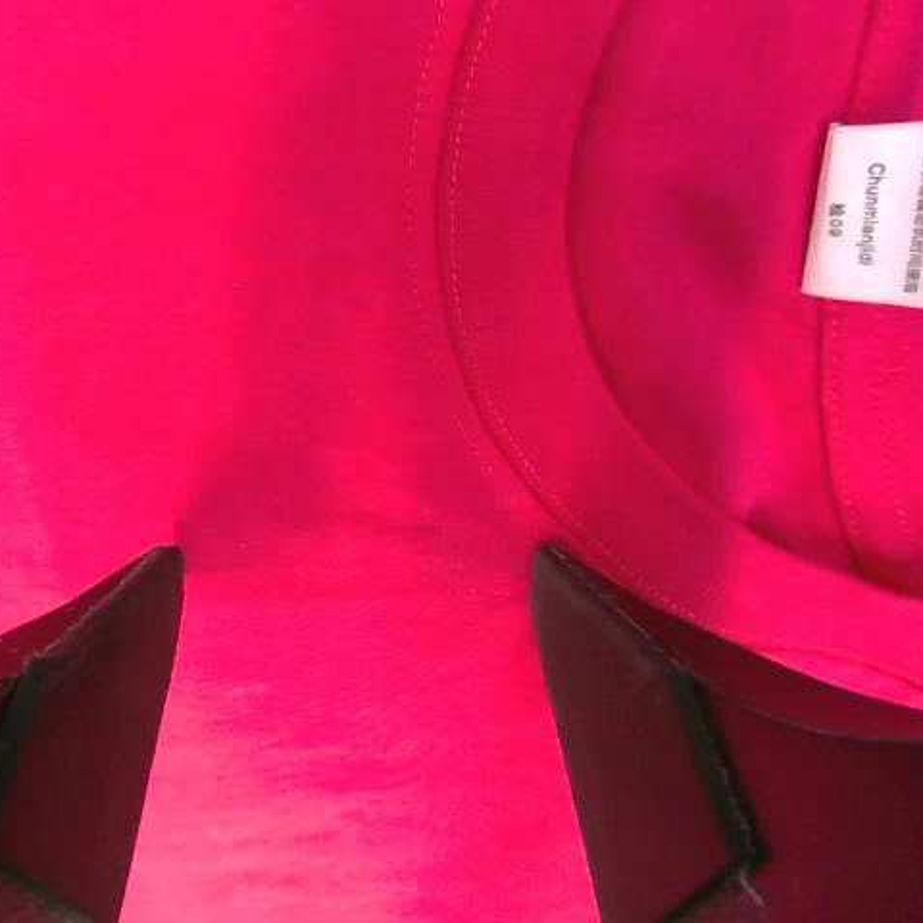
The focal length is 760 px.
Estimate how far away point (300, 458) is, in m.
0.142
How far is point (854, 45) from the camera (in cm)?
10.9
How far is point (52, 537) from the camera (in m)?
0.153
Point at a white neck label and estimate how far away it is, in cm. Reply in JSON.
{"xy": [895, 214], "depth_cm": 11.2}
